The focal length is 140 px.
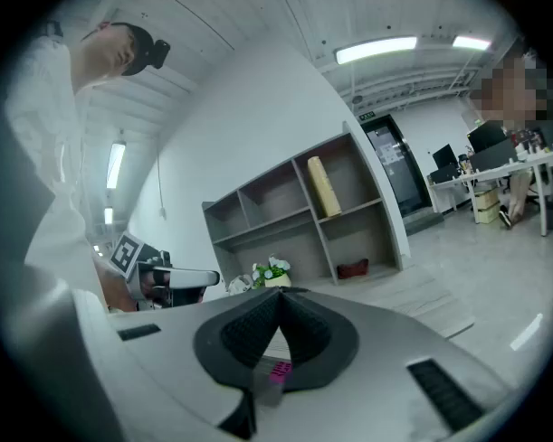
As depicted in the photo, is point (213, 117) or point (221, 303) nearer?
point (221, 303)

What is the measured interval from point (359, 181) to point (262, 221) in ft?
1.76

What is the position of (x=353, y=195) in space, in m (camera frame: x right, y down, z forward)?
(0.346, -0.113, 0.558)

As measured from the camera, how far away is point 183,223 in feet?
3.92

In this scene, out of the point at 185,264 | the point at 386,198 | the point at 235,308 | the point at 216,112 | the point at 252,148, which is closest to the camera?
the point at 235,308

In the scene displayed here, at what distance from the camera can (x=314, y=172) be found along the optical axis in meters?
0.48

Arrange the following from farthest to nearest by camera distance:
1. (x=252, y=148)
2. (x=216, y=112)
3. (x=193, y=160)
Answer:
(x=193, y=160) > (x=216, y=112) > (x=252, y=148)

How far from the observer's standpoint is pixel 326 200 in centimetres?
48.0

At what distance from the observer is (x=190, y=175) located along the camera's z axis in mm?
1090

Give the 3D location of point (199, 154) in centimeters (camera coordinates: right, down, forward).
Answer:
(-66.7, -57.5, 101.7)

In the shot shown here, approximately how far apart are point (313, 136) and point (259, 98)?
51.5 centimetres

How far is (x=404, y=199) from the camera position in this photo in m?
2.34

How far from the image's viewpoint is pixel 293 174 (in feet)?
2.20

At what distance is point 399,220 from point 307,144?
573 millimetres

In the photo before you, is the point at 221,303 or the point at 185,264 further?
the point at 185,264

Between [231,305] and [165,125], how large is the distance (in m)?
2.50

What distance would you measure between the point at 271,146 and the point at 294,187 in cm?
28.8

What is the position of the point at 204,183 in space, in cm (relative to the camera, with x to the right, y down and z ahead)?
(-58.2, -30.3, 100.0)

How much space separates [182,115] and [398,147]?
4.07 m

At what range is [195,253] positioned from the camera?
114.4 cm

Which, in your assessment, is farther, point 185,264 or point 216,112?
point 185,264

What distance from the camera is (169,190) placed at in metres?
1.30

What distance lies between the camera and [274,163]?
72.2 cm
